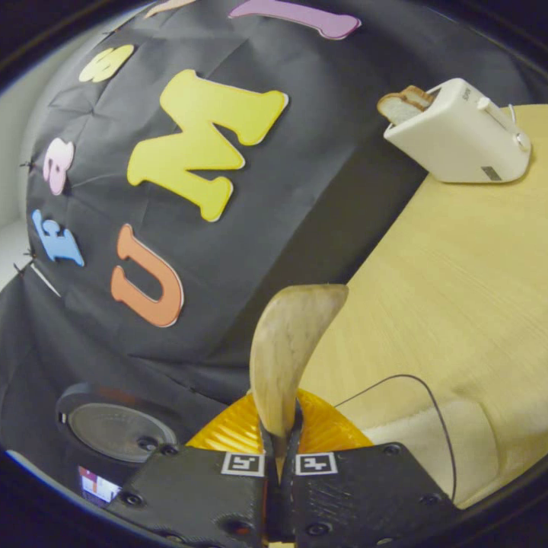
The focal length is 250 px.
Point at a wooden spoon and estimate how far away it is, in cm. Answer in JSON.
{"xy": [285, 346], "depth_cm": 9.2}
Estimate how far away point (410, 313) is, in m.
0.360
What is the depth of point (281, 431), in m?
0.091
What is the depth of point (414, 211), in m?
0.477
